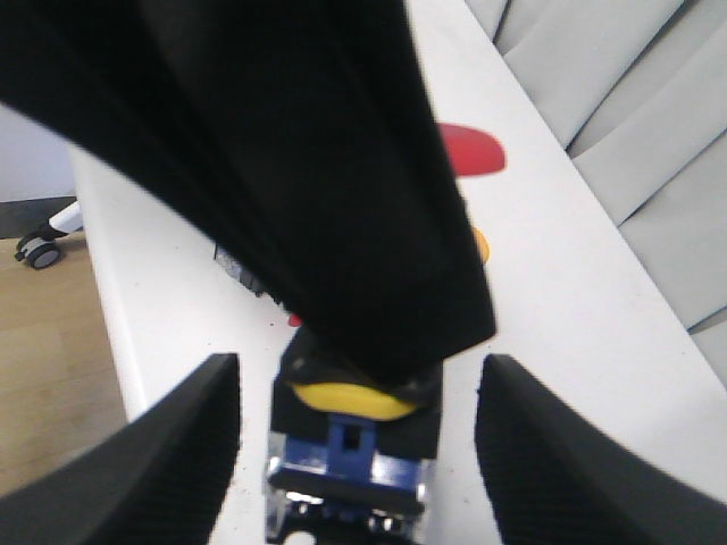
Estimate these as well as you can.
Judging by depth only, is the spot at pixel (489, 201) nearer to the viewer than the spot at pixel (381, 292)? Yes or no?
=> No.
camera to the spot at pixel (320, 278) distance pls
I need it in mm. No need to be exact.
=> 75
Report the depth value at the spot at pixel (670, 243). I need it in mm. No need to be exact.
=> 517
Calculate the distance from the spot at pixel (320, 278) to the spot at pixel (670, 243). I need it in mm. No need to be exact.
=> 528
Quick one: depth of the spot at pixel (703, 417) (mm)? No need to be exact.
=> 470
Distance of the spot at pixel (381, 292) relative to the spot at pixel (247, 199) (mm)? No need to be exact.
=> 24
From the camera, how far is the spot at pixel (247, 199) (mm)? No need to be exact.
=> 65
